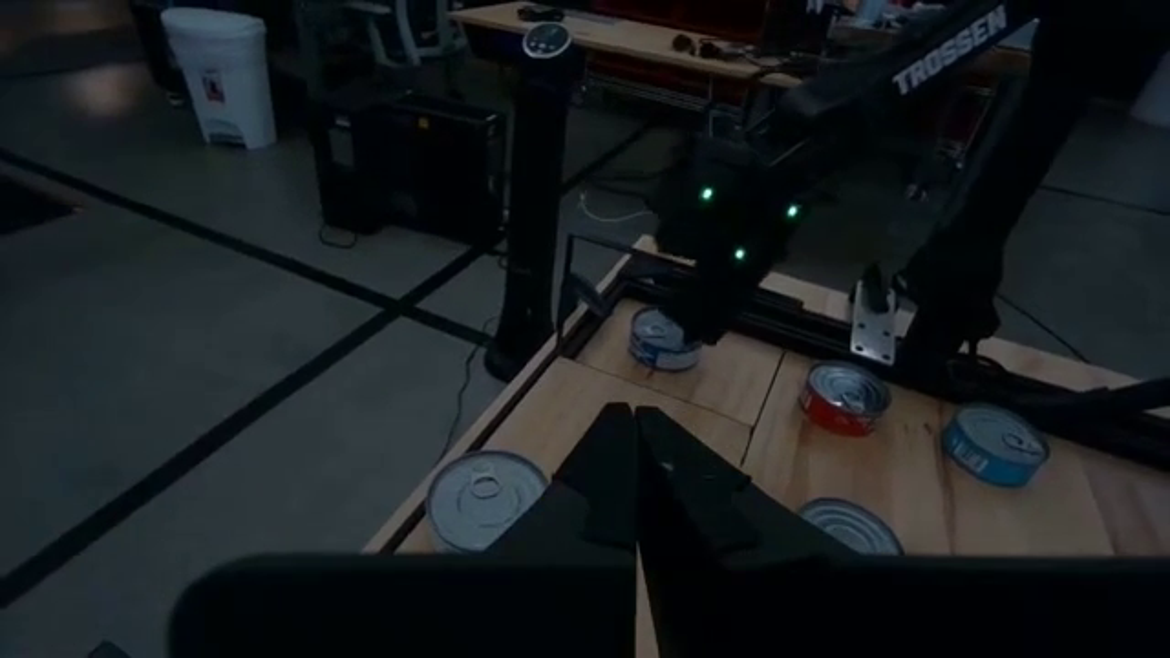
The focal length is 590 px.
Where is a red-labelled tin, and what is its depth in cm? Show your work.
Pixel: (845, 392)
Endpoints: (807, 380), (877, 415)
Apparent size = sqrt((877 - 807)^2 + (415 - 380)^2) = 78 px
True size: about 7.6 cm
Depth = focal length * true size / apparent size = 590 * 7.6 / 78 = 57.5 cm
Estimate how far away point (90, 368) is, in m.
1.741
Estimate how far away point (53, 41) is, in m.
4.107
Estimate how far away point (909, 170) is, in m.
3.331
